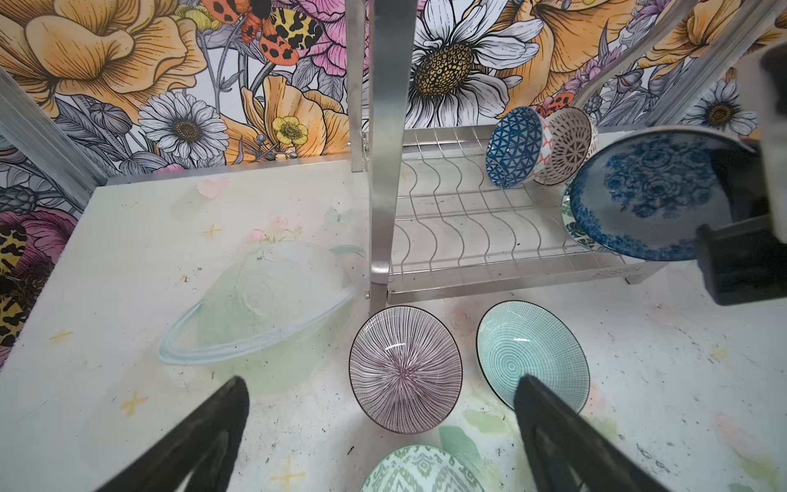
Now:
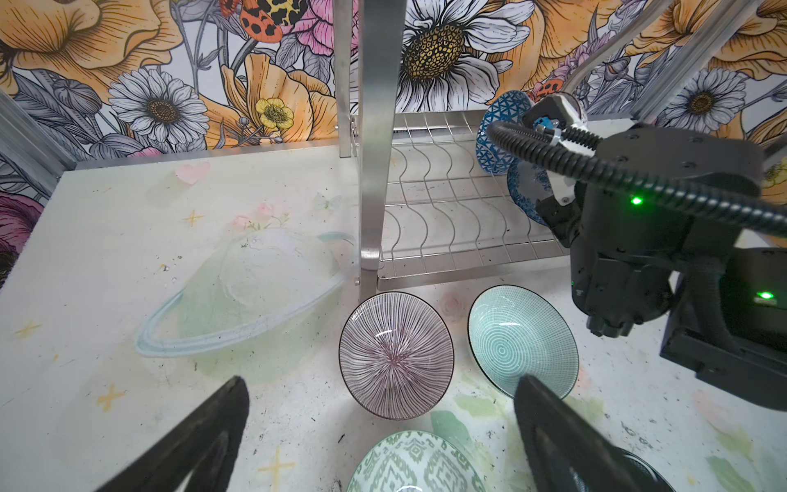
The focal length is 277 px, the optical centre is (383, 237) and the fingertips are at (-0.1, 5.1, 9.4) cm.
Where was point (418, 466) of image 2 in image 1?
[426, 481]
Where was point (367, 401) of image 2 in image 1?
[376, 414]
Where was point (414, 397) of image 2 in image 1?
[422, 411]
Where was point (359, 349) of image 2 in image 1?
[369, 362]
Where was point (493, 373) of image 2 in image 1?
[502, 389]
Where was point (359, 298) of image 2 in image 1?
[369, 312]
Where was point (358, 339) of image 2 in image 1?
[368, 352]
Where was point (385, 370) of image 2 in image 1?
[394, 383]
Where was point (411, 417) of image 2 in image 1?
[420, 431]
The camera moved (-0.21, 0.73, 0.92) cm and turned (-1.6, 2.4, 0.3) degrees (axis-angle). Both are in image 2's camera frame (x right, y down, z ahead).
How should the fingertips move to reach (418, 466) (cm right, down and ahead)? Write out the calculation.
In image 1: (426, 481)
Lens distortion: small
With the camera's turn undone = (426, 481) rotated by (1.6, -2.4, -0.3) degrees = (415, 466)
Shift in x = 415 - 418 = -3 px, too small to triangulate
Estimated depth ≈ 25.9 cm
Right of the camera ≈ 3.3 cm
Down from the camera ≈ 20.1 cm
From the fingertips = (right, down, depth) - fingertips = (3.3, 20.1, 25.9) - (-0.1, 5.1, 9.4) = (3.4, 15.0, 16.5) cm
Between the fingers? no
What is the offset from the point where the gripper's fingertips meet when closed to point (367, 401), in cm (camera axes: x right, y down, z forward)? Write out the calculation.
In image 1: (376, 414)
Lens distortion: small
With the camera's turn undone = (376, 414) rotated by (1.6, -2.4, -0.3) degrees = (365, 404)
Shift in y = 404 - 401 = 3 px, too small to triangulate
Estimated depth ≈ 26.5 cm
Right of the camera ≈ -1.6 cm
Down from the camera ≈ 14.7 cm
From the fingertips = (right, down, depth) - fingertips = (-1.6, 14.7, 26.5) - (-0.1, 5.1, 9.4) = (-1.5, 9.6, 17.1) cm
Between the fingers? no
